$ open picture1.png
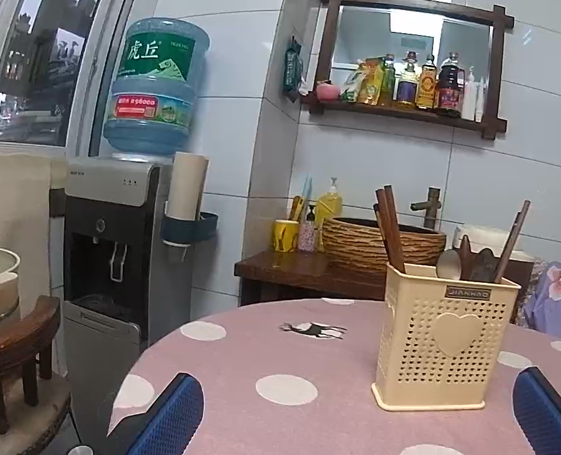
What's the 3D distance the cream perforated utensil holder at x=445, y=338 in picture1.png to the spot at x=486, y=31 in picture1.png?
142 cm

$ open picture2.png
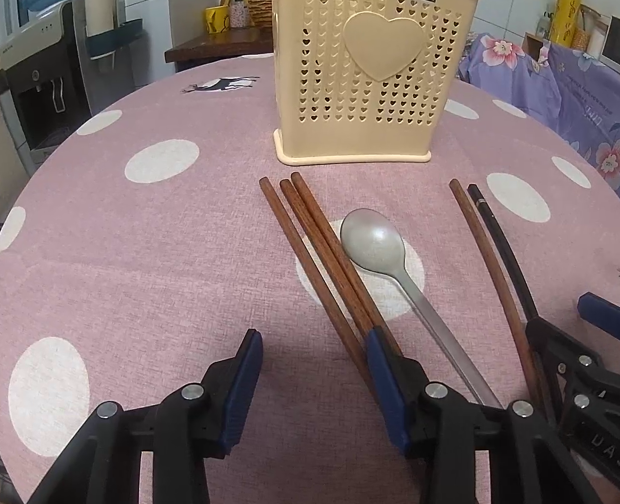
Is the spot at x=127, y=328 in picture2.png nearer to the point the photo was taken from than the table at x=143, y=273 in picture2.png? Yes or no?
yes

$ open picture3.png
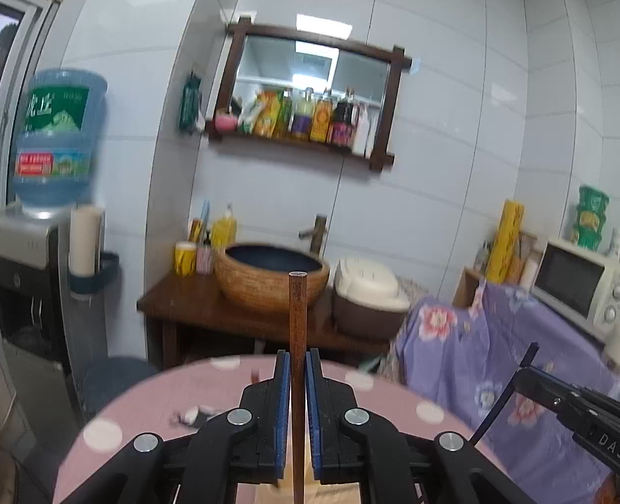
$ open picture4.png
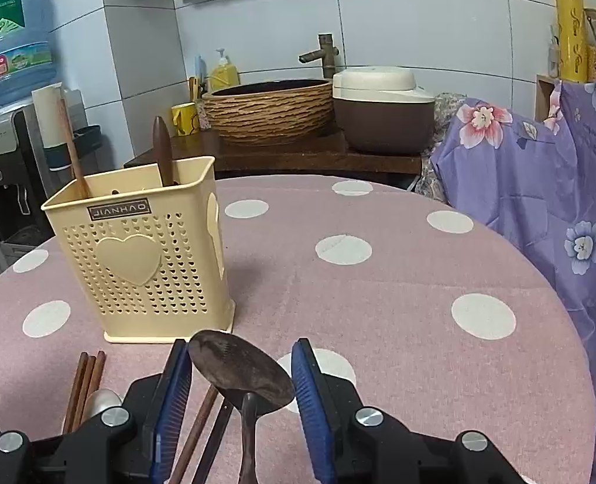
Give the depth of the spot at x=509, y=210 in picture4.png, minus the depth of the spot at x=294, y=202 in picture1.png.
-77 cm

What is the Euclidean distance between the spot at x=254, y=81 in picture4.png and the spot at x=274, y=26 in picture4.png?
22 cm

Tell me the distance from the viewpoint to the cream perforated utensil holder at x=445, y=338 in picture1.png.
36 cm

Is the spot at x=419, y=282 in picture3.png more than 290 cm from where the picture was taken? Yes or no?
no

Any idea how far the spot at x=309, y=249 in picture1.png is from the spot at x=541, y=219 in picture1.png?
90 cm

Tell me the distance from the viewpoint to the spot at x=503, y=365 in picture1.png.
48 cm

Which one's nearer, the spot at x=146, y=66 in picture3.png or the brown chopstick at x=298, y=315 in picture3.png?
the brown chopstick at x=298, y=315 in picture3.png

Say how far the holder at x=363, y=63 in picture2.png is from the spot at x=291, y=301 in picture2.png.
15 cm

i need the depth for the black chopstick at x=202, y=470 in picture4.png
20 cm

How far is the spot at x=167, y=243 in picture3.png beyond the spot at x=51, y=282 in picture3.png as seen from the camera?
45 cm

